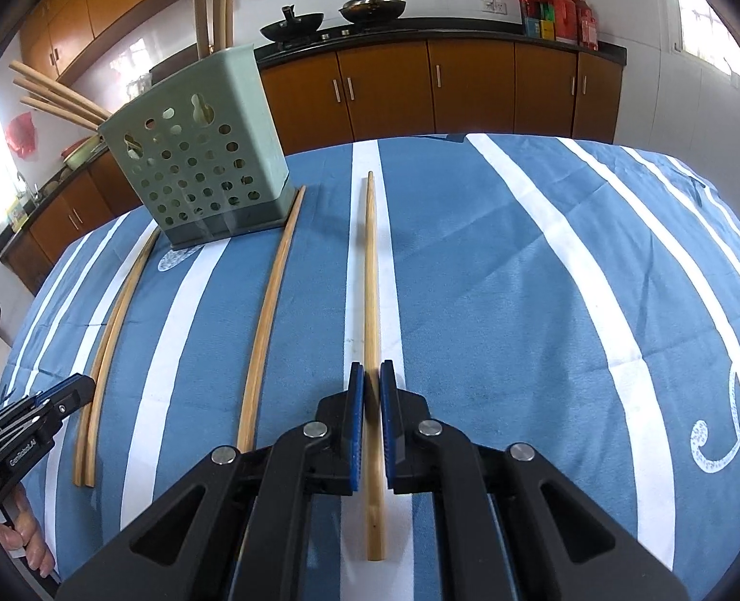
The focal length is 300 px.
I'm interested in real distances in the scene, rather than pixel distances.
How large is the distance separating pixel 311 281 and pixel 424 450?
0.416 ft

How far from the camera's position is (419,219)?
199 mm

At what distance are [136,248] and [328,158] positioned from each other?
0.791 ft

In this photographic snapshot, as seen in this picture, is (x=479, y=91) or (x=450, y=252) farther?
(x=479, y=91)

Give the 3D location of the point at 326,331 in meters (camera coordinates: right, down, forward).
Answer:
(-0.022, 0.016, 0.151)

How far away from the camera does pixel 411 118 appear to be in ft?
3.726

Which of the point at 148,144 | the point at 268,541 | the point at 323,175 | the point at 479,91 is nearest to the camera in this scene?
the point at 268,541

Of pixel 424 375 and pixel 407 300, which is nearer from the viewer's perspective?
pixel 424 375

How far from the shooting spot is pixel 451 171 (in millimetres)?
241

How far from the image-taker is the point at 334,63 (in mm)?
921

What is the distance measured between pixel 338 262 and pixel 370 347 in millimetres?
66

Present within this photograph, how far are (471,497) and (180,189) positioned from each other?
253 millimetres

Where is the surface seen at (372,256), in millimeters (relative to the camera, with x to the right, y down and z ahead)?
(1, -26, 178)

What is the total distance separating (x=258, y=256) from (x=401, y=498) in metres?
0.175

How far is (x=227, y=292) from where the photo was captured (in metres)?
0.182

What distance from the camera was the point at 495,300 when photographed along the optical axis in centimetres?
14.6

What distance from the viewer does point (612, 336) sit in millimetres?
117

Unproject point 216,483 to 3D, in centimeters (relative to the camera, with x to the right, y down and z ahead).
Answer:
(-3.5, 4.1, 5.1)

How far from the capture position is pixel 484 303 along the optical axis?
0.481 feet

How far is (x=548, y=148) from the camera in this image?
0.264 m

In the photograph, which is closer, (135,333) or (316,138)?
(135,333)

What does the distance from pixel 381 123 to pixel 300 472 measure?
1.371 metres

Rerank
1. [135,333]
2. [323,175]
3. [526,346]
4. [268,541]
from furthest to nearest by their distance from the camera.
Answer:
[323,175] > [135,333] > [526,346] > [268,541]
